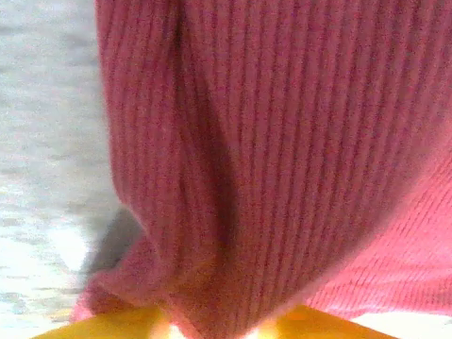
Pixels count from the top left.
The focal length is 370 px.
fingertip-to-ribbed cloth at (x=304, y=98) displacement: right by 1.3 cm, up by 5.9 cm and back by 1.6 cm
